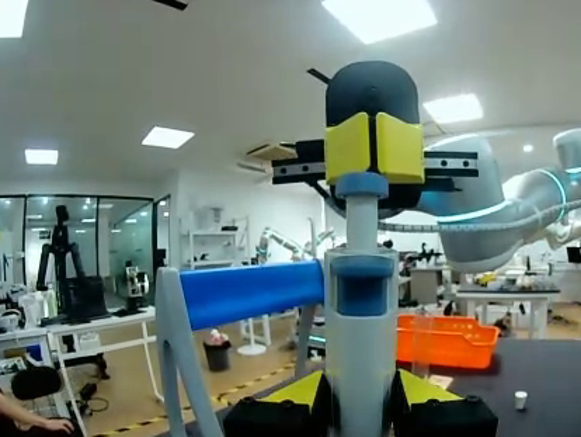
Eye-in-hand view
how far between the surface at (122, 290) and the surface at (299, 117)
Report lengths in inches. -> 178.0 inches.
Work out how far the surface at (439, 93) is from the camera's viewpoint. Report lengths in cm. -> 261.9 centimeters.
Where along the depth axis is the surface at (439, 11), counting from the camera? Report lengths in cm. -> 151.4 centimeters.
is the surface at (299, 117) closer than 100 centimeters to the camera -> No.
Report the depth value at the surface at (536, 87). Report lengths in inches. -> 79.4 inches.
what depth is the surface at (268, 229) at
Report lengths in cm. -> 313.4 centimeters.
